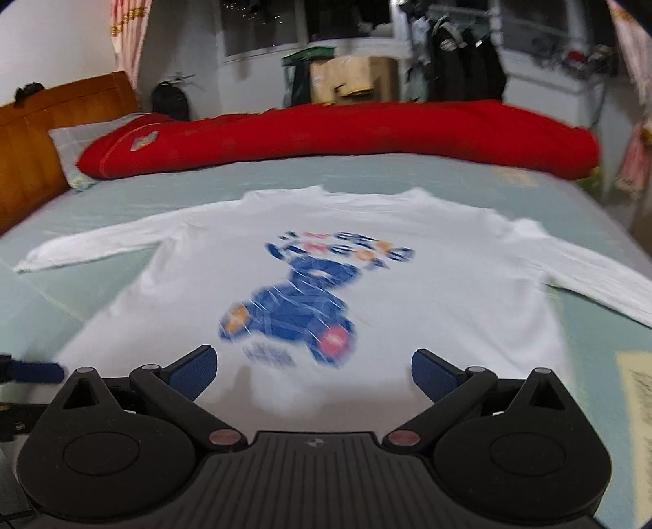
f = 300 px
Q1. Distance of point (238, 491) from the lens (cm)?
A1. Around 4.1 cm

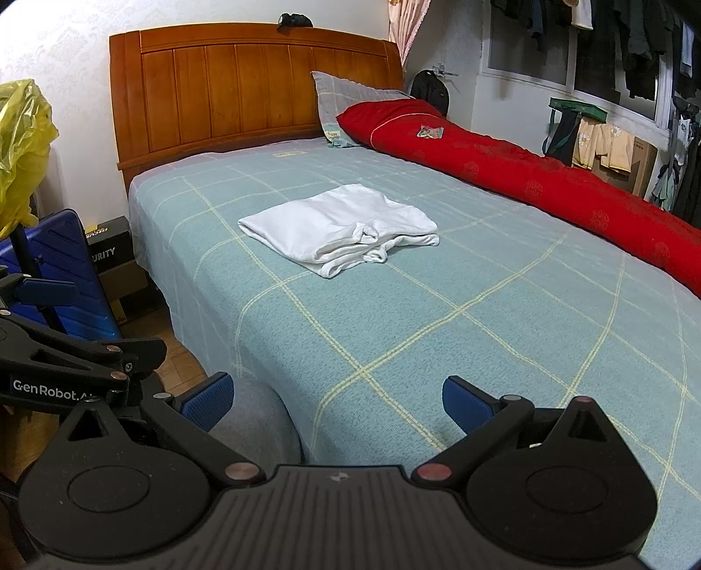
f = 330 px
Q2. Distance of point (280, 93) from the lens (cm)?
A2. Around 111.4 cm

